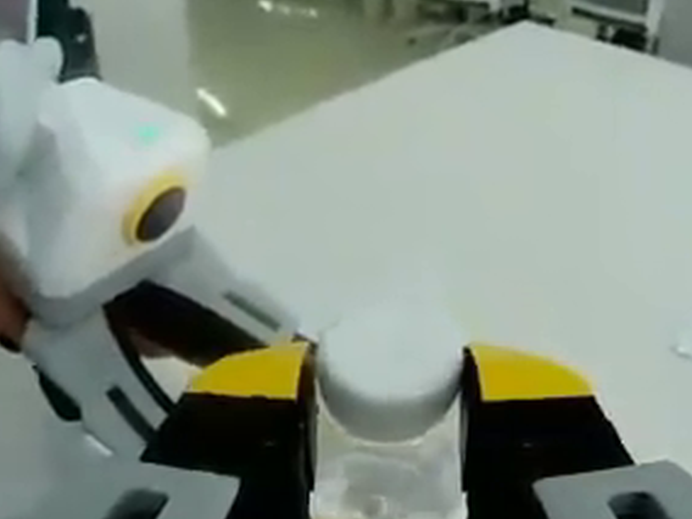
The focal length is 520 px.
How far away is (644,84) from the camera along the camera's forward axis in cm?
63.1

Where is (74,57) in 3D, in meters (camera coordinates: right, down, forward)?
(-0.284, -0.188, 0.448)

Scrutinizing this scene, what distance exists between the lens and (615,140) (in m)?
0.514

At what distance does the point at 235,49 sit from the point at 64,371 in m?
3.231

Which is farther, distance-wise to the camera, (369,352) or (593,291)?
(593,291)

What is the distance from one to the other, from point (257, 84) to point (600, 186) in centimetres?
242.7

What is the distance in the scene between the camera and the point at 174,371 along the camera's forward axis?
0.315 metres

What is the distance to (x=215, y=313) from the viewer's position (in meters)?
0.201

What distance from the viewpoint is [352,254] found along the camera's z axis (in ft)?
1.308

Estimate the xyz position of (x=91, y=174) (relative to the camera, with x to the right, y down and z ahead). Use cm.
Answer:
(-6.9, -1.9, 12.8)

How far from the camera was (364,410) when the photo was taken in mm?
108

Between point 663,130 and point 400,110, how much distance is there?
32.8 centimetres

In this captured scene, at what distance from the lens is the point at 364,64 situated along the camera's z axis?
275.0 centimetres

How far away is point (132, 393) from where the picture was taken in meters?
0.157

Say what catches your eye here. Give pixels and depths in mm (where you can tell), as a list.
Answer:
- cap (391, 376): 108 mm
- bottle (386, 493)

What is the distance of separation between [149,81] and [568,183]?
1729mm

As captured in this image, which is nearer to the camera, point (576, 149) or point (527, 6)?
point (576, 149)

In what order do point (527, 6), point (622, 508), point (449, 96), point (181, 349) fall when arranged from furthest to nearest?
point (527, 6), point (449, 96), point (181, 349), point (622, 508)
